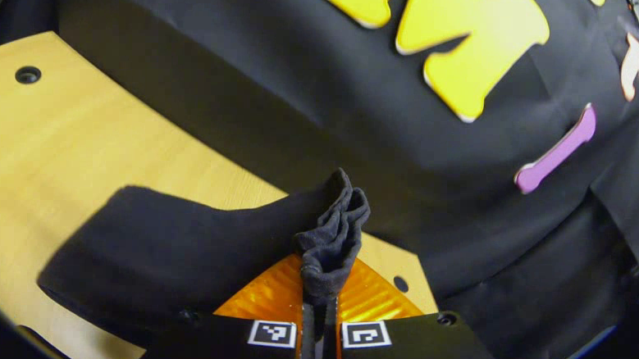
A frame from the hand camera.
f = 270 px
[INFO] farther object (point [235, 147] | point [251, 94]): point [235, 147]
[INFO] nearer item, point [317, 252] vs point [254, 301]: point [254, 301]
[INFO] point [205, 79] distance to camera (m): 0.333
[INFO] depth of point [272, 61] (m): 0.316
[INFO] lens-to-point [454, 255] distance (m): 0.596
